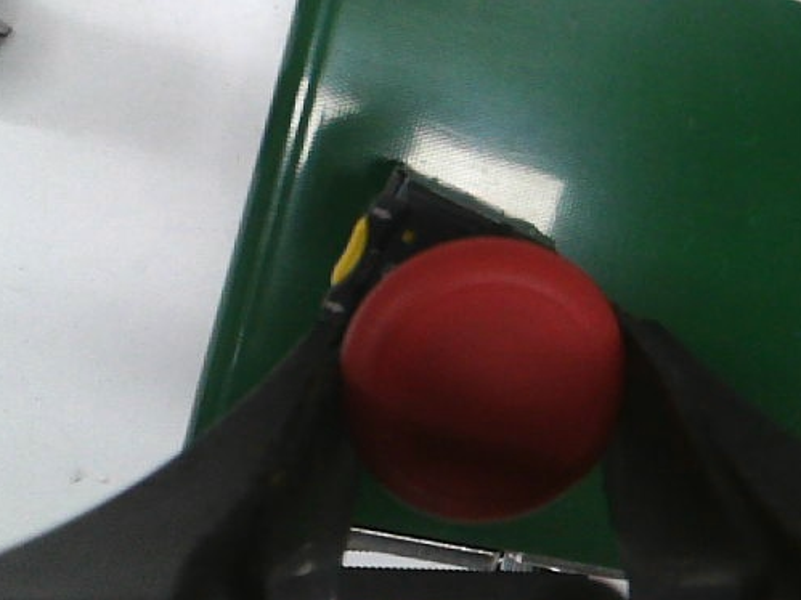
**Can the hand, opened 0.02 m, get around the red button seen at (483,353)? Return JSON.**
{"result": false}

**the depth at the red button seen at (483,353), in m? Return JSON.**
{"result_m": 0.11}

